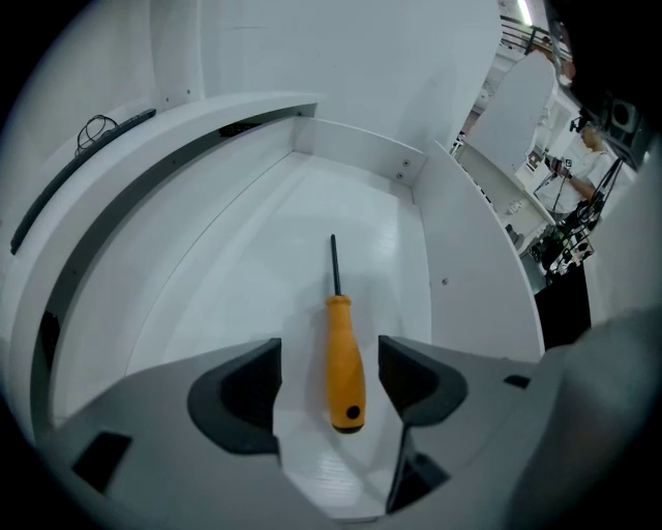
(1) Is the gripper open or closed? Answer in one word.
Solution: Open
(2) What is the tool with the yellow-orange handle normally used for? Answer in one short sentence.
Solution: It is normally used for turning screws.
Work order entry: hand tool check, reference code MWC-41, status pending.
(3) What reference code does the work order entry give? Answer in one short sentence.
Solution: The reference code is MWC-41.
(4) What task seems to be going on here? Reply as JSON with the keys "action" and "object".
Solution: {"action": "picking up or placing", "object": "screwdriver"}
(5) If you stretched a string from the open white drawer near (260, 260) straight to point (305, 274), how long would it be? A rough figure will do. Tell me briefly.
Solution: approx 5cm
